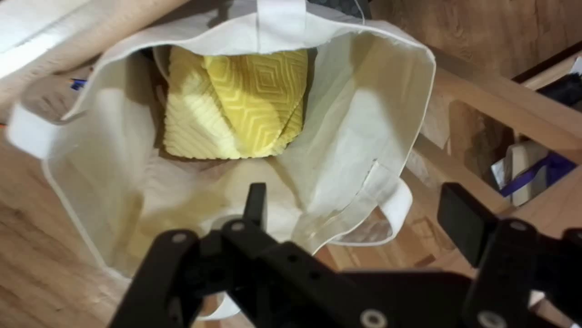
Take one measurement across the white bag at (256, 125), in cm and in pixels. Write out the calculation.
Real size: about 27.6 cm
Edges: (33, 154), (426, 104)
Size in the image = sqrt((426 - 33)^2 + (154 - 104)^2) = 396 px
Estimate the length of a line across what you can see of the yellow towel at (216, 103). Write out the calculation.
Real size: about 17.5 cm
Edges: (167, 102), (302, 105)
Size in the image = sqrt((302 - 167)^2 + (105 - 102)^2) = 135 px
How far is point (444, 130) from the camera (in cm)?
124.0
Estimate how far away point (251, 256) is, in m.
0.098
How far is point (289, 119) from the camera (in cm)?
44.9
